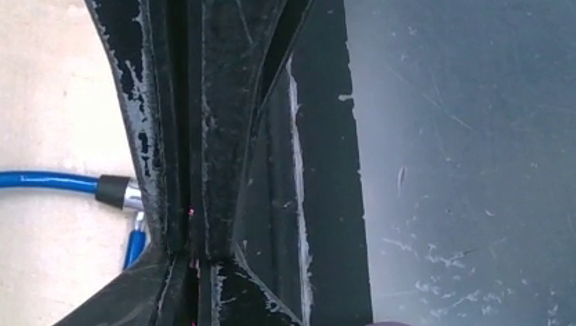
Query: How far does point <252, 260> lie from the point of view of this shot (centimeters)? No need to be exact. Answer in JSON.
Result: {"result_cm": 43}
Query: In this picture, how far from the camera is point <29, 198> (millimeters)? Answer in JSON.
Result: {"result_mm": 407}
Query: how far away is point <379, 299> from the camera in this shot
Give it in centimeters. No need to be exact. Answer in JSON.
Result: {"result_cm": 43}
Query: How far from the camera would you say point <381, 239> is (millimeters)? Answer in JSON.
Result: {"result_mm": 449}
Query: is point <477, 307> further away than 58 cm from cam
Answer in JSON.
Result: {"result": false}
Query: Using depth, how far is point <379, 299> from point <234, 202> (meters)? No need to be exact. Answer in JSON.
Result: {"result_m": 0.36}
